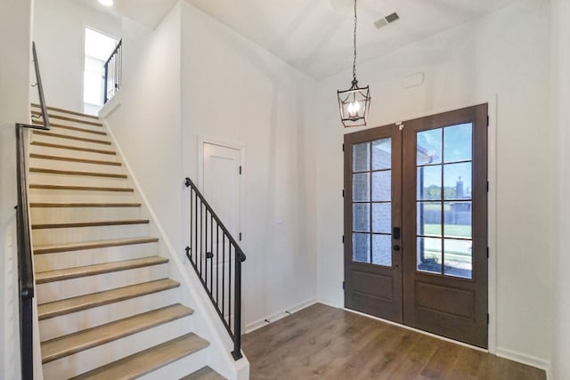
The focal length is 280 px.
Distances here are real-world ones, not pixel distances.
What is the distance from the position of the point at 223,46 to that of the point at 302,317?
11.5 ft

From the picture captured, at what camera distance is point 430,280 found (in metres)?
3.21

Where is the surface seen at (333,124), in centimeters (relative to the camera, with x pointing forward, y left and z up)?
(419, -73, 100)

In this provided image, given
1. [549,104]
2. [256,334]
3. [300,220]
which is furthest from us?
[300,220]

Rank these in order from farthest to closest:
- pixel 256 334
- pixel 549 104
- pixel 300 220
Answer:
pixel 300 220, pixel 256 334, pixel 549 104

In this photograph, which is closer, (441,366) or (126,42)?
(441,366)

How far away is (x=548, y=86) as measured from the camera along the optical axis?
8.38ft

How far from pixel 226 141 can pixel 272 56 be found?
1475 millimetres

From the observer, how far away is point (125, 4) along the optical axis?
2.90 metres

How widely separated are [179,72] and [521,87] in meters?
3.39

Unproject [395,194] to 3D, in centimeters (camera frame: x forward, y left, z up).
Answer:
(349, -140, -6)

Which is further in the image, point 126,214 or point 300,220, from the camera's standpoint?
point 300,220

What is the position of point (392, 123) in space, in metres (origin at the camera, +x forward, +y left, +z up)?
(3.57, -1.38, 0.86)

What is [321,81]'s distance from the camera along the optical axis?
4402mm

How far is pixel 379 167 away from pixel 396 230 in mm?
849

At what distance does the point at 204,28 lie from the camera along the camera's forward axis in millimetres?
3008

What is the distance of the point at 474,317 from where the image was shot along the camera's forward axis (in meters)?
2.92

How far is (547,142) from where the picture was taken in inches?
101

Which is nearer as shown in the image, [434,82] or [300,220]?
[434,82]

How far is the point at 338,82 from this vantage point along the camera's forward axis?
4.19 meters

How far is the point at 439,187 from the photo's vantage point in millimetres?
3178

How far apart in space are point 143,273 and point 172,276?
0.26 metres

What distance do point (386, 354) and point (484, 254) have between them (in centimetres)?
144
